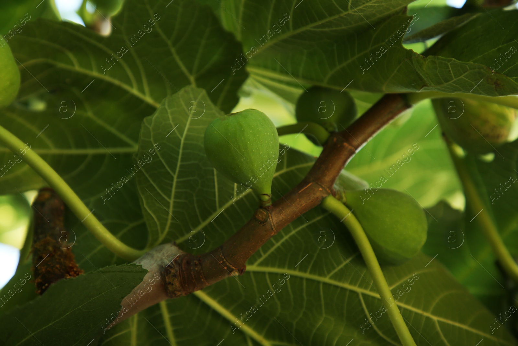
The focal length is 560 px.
Set the gripper width for the brown branch @ (270, 216): how wide is it, in inches? Answer: 0.5in
what is distance between the brown branch @ (270, 216) and the fig fruit @ (245, 149)
Report lengths in inches. Answer: 1.5in
Determine whether the fig fruit @ (245, 149) is narrower than 3in. True or false? Answer: True
Can you tell how far the fig fruit @ (245, 149) is from the camera, in inches? Answer: 9.2in
